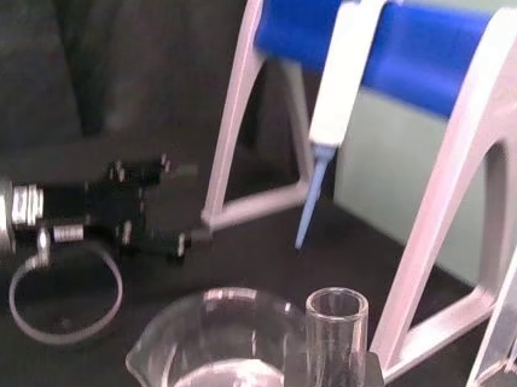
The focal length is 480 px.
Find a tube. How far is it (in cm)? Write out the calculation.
Location: (337, 310)
Edge pixels: (308, 376), (364, 376)
Size in pixels = 364 - 308 = 56 px
Physical size: about 1.7 cm
Distance = focal length * physical size / size in pixels = 480 * 1.7 / 56 = 14.6 cm
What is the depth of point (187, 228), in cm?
57.6
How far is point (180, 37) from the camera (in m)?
0.79
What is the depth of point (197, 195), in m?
0.64
